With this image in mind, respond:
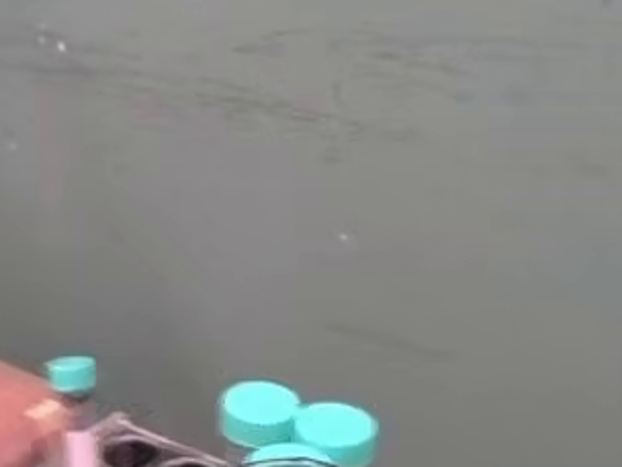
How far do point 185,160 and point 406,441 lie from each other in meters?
0.339

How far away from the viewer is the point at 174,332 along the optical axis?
850 millimetres

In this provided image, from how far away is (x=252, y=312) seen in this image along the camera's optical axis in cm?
79.3

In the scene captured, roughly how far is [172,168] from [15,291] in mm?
310

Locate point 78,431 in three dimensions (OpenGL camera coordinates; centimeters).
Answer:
(-10.6, -9.0, -35.5)

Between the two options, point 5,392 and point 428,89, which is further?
point 428,89

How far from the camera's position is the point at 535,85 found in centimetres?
61.6

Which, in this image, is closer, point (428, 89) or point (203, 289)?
point (428, 89)

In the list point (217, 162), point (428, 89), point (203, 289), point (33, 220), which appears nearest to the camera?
point (428, 89)

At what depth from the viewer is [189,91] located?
75.0 cm

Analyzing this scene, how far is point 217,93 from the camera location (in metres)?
0.736

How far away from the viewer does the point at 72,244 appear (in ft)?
2.888

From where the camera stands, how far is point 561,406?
680mm

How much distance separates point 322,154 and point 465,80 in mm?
137

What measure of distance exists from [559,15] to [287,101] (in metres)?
0.227

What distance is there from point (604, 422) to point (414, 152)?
26.8 cm

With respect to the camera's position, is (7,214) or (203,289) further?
(7,214)

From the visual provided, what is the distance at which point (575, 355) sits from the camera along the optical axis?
662 millimetres

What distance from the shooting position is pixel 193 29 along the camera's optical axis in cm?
72.8

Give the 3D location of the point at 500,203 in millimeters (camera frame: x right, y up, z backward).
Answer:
(146, 22, -653)

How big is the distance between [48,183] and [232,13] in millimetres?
304

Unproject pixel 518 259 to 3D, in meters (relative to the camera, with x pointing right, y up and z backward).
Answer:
(0.163, -0.022, -0.659)

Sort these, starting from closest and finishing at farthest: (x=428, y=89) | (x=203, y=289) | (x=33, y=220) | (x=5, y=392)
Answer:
(x=5, y=392) < (x=428, y=89) < (x=203, y=289) < (x=33, y=220)
